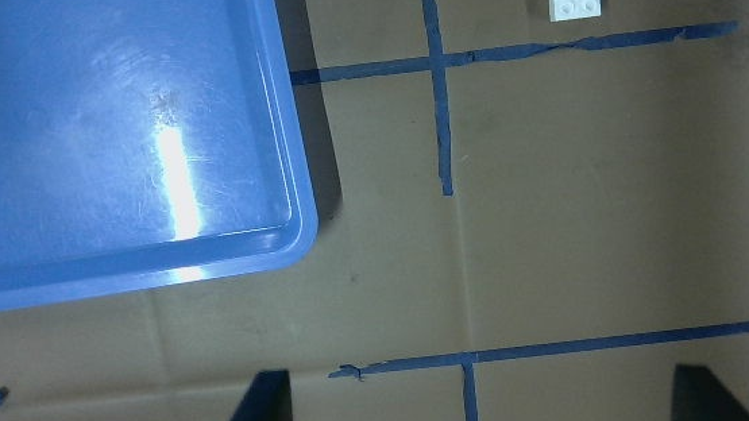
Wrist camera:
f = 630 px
Query: What is the fingertip distance to the tray at 131,87? Round it. Spell it out.
Result: thirty-nine centimetres
